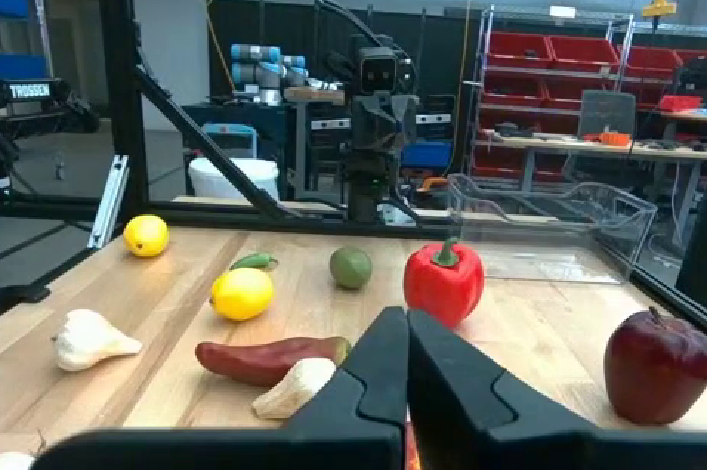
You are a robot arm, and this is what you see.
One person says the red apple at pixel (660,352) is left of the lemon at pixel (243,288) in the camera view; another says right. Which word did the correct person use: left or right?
right
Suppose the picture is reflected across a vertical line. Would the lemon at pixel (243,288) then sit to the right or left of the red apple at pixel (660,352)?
right
